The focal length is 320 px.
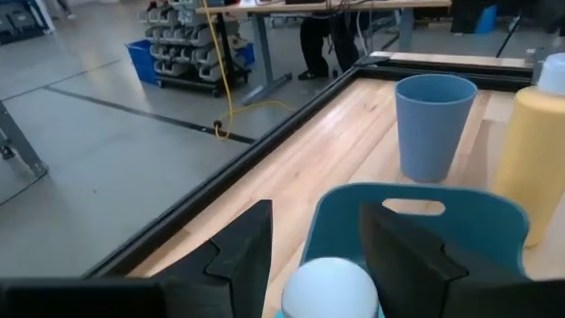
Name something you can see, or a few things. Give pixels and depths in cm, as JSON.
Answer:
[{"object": "blue cup", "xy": [434, 123], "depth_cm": 32.2}]

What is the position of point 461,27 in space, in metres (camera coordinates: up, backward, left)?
(0.779, -1.886, -1.061)

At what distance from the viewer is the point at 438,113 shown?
314 mm

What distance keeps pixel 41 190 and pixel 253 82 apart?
197.2 centimetres

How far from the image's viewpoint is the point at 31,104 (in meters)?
3.513

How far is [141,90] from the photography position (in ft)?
11.519

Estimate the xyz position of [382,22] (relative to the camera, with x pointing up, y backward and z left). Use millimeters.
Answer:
(1367, -3216, -1003)

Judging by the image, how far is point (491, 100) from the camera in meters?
0.520

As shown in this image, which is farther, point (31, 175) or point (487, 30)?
point (487, 30)

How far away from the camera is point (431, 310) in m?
0.062

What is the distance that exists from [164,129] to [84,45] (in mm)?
3772

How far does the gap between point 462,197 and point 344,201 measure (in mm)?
87

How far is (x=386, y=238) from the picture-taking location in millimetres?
82

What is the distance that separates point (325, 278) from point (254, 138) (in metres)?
2.248

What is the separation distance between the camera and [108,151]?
7.976 feet

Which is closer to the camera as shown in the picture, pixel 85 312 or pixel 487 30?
pixel 85 312

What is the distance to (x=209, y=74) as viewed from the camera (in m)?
3.030

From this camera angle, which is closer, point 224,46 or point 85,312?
point 85,312
